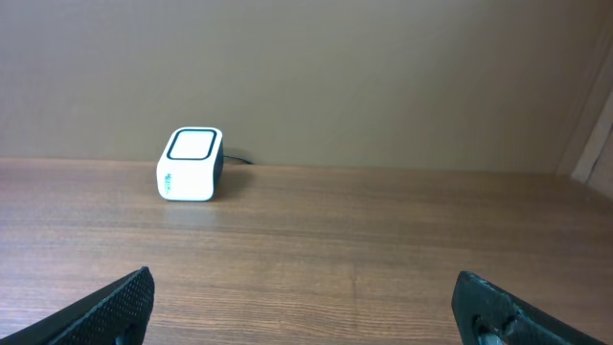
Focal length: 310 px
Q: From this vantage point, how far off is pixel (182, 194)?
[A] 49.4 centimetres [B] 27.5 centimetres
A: A
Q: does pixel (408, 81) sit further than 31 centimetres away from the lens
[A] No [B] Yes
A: B
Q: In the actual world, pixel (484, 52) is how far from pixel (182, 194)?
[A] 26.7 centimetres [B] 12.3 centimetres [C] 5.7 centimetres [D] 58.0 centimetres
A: D
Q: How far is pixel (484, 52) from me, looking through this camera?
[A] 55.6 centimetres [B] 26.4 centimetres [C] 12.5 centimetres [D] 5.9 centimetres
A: A
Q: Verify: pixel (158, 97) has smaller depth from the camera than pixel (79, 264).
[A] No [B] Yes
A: A
